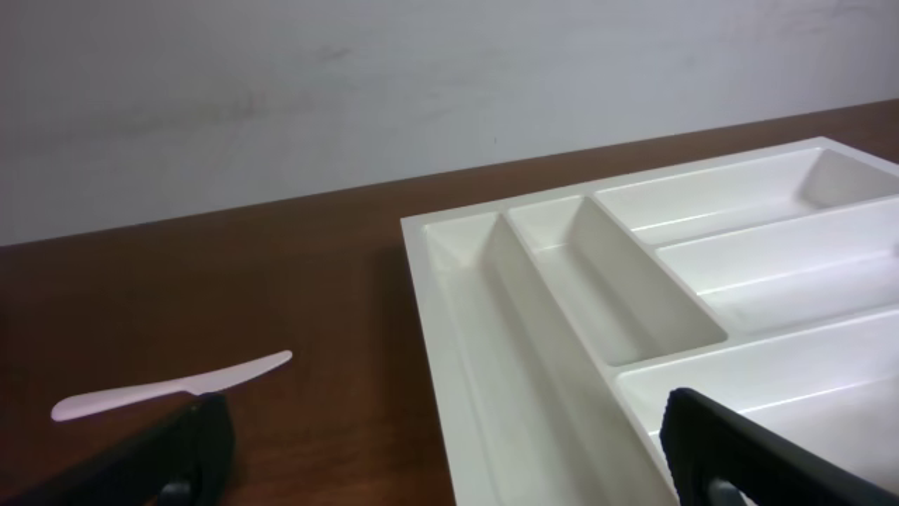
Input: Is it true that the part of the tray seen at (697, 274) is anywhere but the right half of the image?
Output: no
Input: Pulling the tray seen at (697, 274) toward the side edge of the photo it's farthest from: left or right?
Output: left
